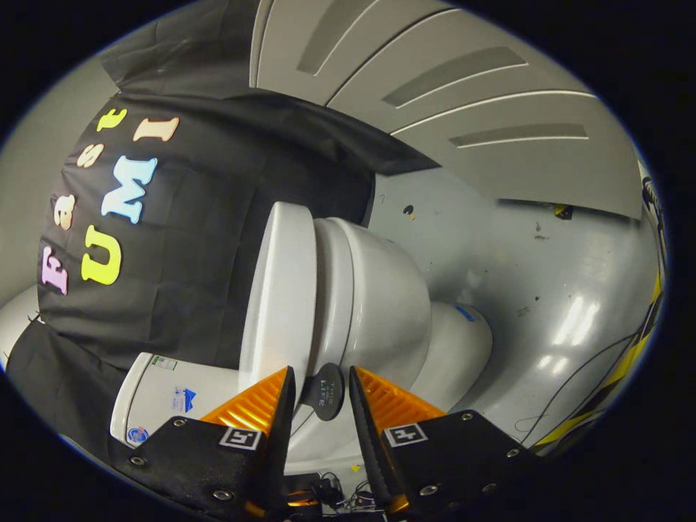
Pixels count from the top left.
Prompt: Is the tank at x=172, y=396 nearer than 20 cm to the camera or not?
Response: No.

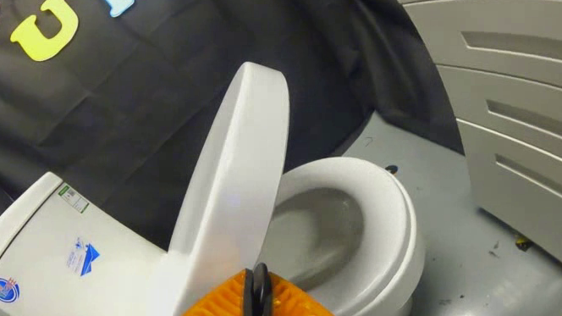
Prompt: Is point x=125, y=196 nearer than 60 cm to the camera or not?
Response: No.

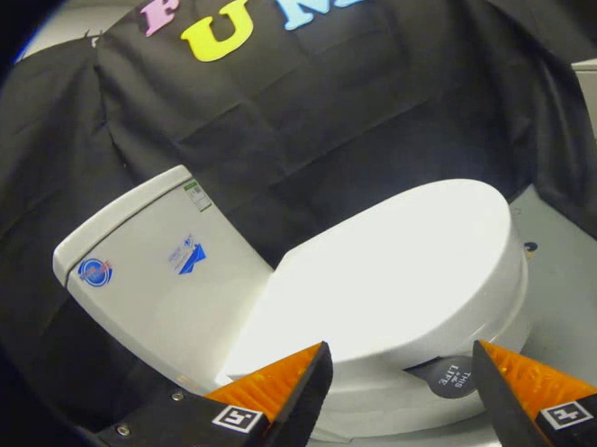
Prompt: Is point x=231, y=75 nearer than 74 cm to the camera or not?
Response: No.

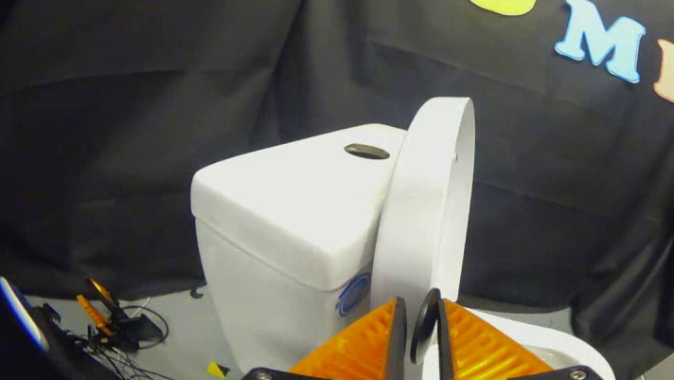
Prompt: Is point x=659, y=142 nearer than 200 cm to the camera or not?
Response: Yes.

